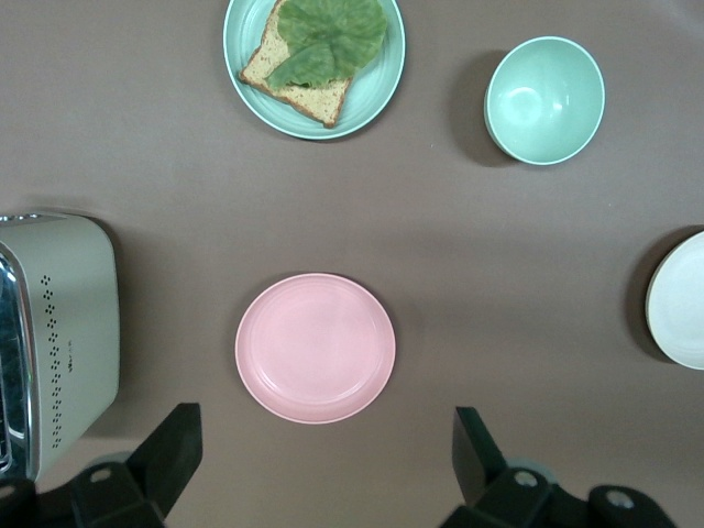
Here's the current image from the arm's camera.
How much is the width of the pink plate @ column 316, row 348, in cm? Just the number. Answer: 20.3
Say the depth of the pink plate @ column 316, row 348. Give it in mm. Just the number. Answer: 554
